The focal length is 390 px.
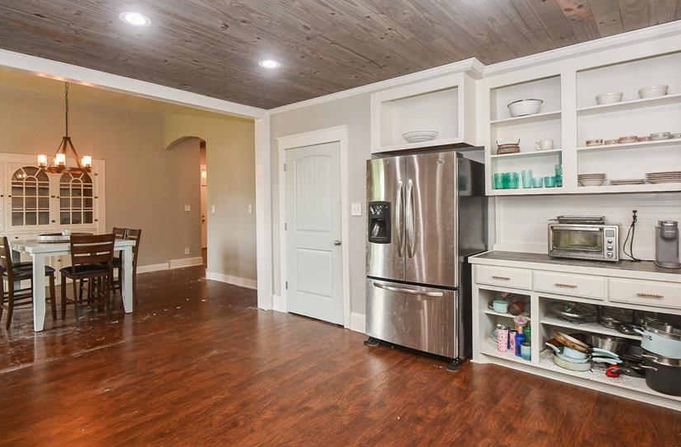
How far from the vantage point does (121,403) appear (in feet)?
8.60

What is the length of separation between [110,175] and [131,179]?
345mm

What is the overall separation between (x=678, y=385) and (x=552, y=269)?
918 millimetres

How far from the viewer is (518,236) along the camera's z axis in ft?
11.0

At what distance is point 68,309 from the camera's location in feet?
16.3

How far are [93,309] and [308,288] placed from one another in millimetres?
2685

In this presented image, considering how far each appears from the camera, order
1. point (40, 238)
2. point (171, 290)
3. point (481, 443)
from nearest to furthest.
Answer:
point (481, 443), point (40, 238), point (171, 290)

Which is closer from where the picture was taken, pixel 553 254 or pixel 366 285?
pixel 553 254

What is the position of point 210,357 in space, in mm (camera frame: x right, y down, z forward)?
(-1073, 1107, 3364)

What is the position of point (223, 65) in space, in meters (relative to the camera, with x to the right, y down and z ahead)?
(-0.96, -1.31, 3.21)

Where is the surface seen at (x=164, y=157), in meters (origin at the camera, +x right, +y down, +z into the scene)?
(-3.37, -1.28, 7.60)

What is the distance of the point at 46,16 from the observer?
2372mm

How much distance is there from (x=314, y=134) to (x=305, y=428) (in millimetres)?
2914

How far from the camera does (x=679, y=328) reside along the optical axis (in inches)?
97.2

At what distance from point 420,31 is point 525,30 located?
70 cm

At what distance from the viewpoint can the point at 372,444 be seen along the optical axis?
7.08ft

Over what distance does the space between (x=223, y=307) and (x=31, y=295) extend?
83.1 inches

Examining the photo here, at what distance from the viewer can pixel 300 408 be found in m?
2.53

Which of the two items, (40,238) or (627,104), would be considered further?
(40,238)

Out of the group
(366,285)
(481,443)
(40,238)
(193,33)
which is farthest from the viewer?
(40,238)

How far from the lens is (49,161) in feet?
20.1

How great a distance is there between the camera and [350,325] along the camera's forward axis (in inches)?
161

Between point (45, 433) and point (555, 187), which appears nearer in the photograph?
point (45, 433)
